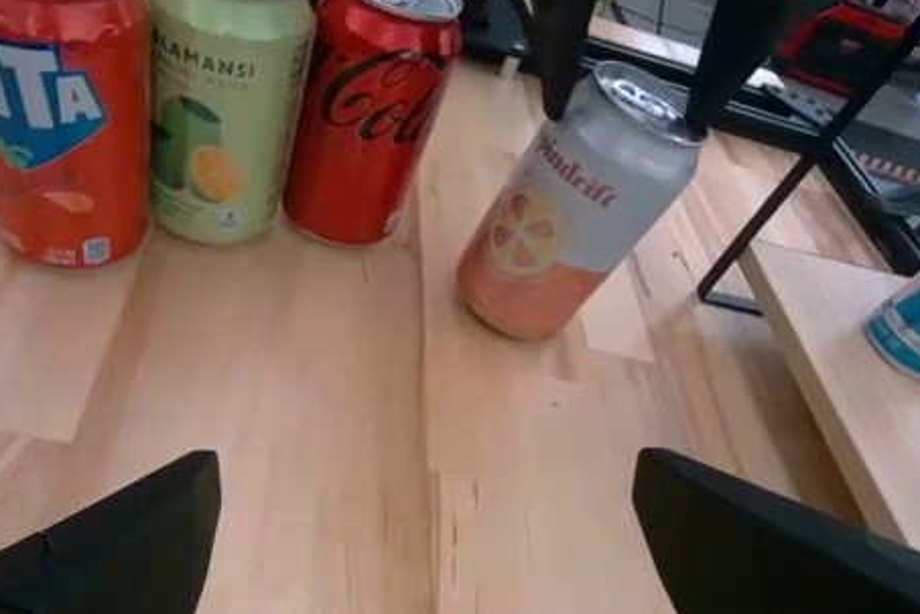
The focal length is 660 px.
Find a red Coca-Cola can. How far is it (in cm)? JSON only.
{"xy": [388, 41], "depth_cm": 26.6}
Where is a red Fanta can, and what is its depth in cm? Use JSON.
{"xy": [49, 43], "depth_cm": 21.1}
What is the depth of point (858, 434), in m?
0.297
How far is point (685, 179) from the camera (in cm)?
27.2
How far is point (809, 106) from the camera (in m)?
0.630
